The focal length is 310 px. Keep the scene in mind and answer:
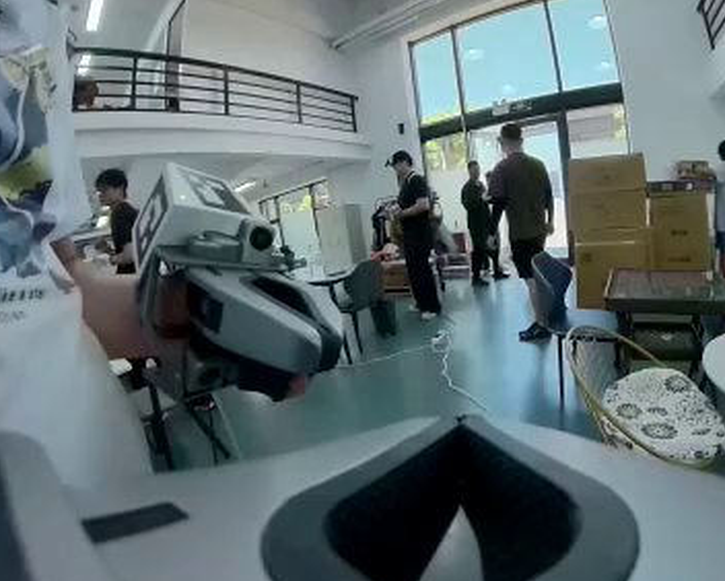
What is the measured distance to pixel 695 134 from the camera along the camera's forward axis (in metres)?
2.047

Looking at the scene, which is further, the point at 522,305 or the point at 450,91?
the point at 450,91

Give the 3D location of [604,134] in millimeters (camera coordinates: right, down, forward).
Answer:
(3197, -2208, 3112)

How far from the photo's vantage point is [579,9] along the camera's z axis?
2.673 m

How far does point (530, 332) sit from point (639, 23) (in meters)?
4.261

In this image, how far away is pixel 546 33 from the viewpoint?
3.145 metres

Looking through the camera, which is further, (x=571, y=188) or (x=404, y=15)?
(x=404, y=15)

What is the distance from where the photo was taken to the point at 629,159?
2.029 meters

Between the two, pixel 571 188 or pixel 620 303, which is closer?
pixel 620 303

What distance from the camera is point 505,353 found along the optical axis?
85.62 inches

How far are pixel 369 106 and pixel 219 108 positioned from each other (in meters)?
2.633

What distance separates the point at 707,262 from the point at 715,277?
62.82 inches

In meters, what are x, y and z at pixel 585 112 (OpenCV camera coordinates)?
(2.953, -2.559, 3.185)

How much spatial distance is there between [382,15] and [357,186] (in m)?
3.137

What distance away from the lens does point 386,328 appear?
122.98 inches

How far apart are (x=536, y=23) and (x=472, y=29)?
1087 mm

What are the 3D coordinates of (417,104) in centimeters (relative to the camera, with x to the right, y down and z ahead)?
(79.2, -331.2, 500.8)

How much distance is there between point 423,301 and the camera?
3311 millimetres

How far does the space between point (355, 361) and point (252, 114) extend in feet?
13.680

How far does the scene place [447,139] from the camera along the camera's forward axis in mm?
4838

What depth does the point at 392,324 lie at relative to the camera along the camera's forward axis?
3.128 metres

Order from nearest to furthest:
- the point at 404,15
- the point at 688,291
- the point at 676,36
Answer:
the point at 688,291 < the point at 676,36 < the point at 404,15

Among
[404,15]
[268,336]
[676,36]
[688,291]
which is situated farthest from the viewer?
[404,15]
